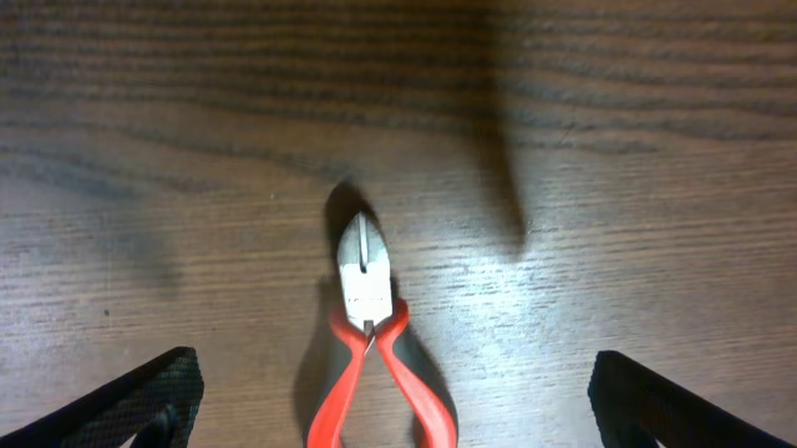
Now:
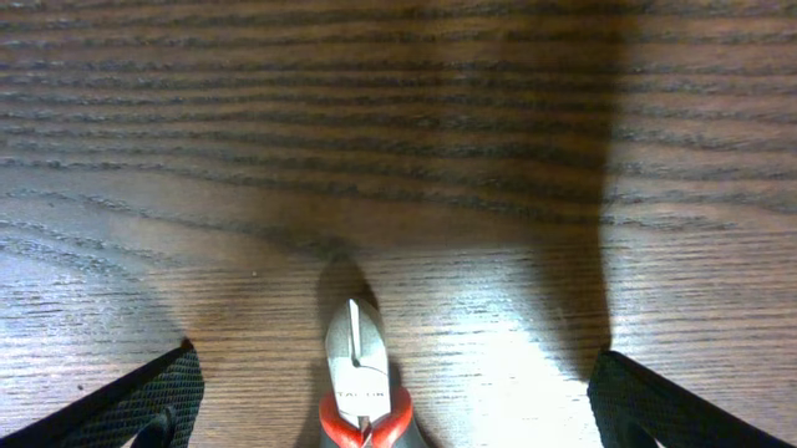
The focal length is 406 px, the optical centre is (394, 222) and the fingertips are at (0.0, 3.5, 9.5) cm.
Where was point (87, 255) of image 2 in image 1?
[120, 183]
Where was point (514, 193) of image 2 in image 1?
[493, 120]
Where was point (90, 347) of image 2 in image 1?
[119, 273]
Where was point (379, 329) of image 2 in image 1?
[383, 239]
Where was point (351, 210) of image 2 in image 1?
[359, 137]
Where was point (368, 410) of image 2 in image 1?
[372, 314]
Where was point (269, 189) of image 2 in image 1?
[289, 118]
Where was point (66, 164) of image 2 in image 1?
[103, 95]
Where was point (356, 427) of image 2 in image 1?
[362, 331]
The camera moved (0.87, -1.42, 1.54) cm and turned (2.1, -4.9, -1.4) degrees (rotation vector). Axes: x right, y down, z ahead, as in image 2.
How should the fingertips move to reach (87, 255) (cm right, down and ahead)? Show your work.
Match in image 1: (120, 183)
Lens distortion: small
With the camera's turn undone = (120, 183) rotated by (-2.1, 4.9, 1.4) degrees = (169, 194)
Parallax in x = 169 − 87 = 82 px
Pixels from centre = 169 − 394 = -225 px
Depth = (focal length × move right − pixels from centre × move ahead) / parallax = (406 × 0.87 − (-225) × 1.54) / 82 = (353.22 − (-346.5)) / 82 = 699.72 / 82 = 8.5 cm
Right of the camera = (x − centre x) × depth / focal length = (87 − 394) × 8.5 / 406 = -6.4 cm
Down from the camera = (y − centre y) × depth / focal length = (255 − 222) × 8.5 / 406 = 0.7 cm
Offset = (right, down, depth) − fingertips = (-6.4, 0.7, 8.5) − (0.0, 3.5, 9.5) = (-6.4, -2.8, -1.0) cm
Would closing now pinch that exact spot? no
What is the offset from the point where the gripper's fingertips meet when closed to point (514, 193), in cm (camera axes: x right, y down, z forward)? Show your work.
Match in image 1: (493, 120)
Lens distortion: small
With the camera's turn undone = (493, 120) rotated by (-2.1, 4.9, 1.4) degrees = (532, 136)
Parallax in y = 136 − 193 = -57 px
Pixels from centre = 136 − 222 = -86 px
Depth = (focal length × move down − pixels from centre × move ahead) / parallax = (406 × (-1.42) − (-86) × 1.54) / (-57) = (-576.52 − (-132.44)) / (-57) = -444.08 / (-57) = 7.8 cm
Right of the camera = (x − centre x) × depth / focal length = (514 − 394) × 7.8 / 406 = 2.3 cm
Down from the camera = (y − centre y) × depth / focal length = (193 − 222) × 7.8 / 406 = -0.6 cm
Offset = (right, down, depth) − fingertips = (2.3, -0.6, 7.8) − (0.0, 3.5, 9.5) = (2.3, -4.1, -1.7) cm
Would closing now pinch that exact spot? no
